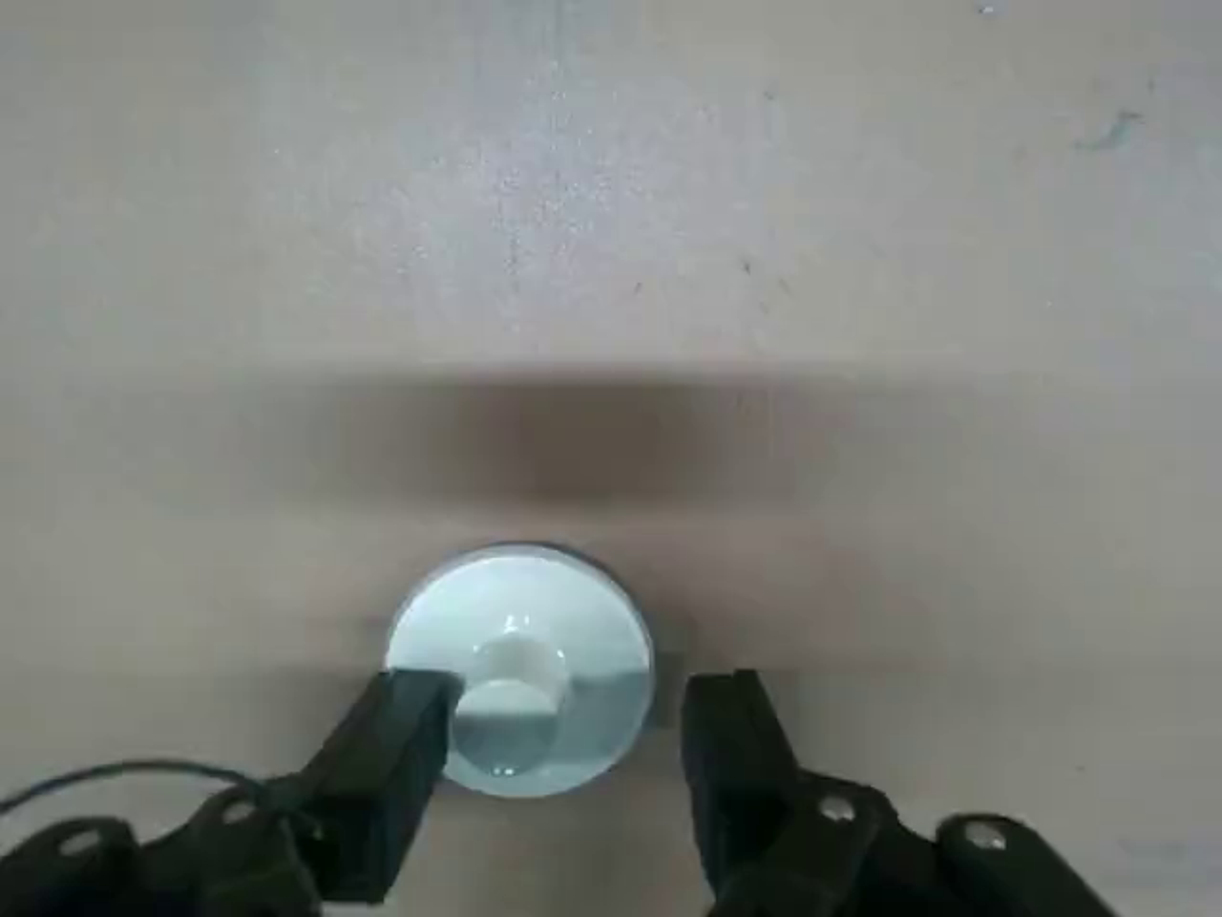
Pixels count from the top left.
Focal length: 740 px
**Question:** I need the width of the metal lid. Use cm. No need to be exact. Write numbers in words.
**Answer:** four centimetres

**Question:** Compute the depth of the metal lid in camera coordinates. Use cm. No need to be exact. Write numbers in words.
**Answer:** fifteen centimetres

